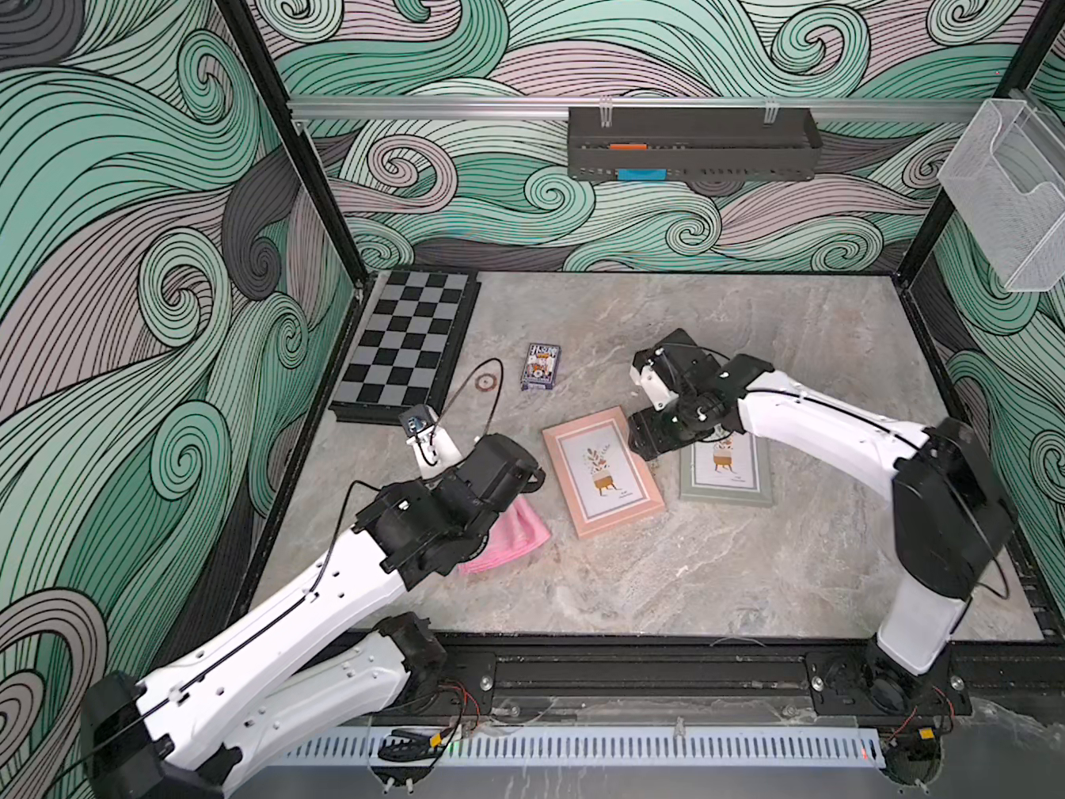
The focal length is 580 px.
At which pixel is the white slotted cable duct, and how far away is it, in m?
(336, 750), 0.707 m
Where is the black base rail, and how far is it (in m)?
(472, 678), 0.746 m
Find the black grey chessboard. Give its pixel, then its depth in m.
(412, 320), 1.110 m
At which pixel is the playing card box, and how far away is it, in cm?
(539, 373), 105.1 cm
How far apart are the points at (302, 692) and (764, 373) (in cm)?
55.0
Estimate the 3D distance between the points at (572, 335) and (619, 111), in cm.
42.6
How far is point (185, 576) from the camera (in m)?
0.765
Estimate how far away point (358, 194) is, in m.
1.136
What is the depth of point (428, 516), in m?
0.514
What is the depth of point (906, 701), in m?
0.656
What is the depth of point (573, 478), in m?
0.923
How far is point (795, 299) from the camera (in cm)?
120.4
